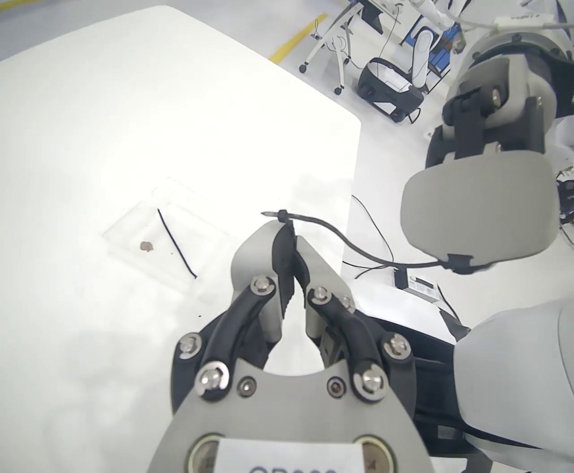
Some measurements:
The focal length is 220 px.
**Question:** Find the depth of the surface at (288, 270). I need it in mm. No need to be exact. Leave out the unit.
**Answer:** 115

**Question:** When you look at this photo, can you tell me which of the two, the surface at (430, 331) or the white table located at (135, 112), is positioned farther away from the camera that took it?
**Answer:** surface at (430, 331)

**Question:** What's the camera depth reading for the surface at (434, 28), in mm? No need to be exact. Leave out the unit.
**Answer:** 1698

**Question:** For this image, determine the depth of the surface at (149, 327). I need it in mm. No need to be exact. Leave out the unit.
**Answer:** 199

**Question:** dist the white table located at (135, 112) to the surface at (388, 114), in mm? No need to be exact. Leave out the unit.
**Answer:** 2632

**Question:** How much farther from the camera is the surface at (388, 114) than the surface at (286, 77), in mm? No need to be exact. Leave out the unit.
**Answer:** 1759

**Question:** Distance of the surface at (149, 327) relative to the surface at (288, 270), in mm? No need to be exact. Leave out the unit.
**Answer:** 174

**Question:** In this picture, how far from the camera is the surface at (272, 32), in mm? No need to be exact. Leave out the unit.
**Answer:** 2201

